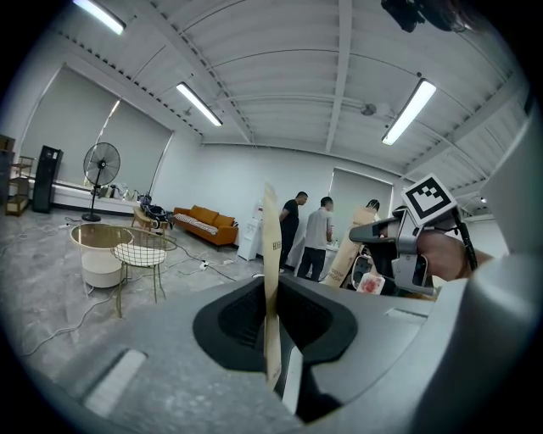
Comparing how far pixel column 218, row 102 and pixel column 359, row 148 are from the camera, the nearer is pixel column 218, row 102.
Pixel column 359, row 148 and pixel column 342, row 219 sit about 1.7 m from each other.
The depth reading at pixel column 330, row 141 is 2.2 m.
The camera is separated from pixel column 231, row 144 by 3.5 m.
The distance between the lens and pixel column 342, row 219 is 2.7 m.
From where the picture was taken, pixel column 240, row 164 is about 3.4 m away.
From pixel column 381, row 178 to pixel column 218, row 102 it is 3.9 m.
